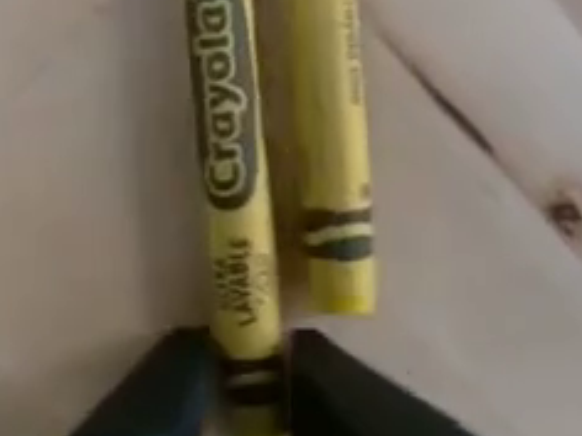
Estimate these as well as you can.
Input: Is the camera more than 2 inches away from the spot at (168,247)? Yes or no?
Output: yes
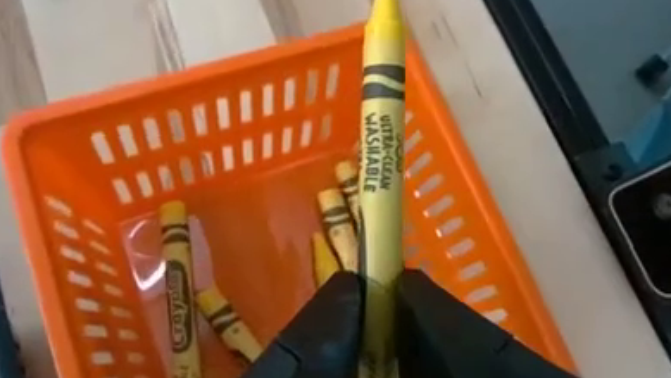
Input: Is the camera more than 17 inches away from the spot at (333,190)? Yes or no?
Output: no
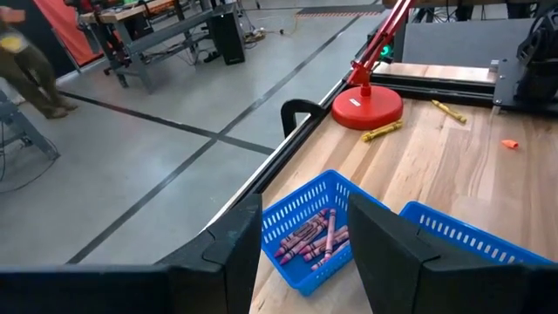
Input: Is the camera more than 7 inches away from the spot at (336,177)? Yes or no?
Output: yes
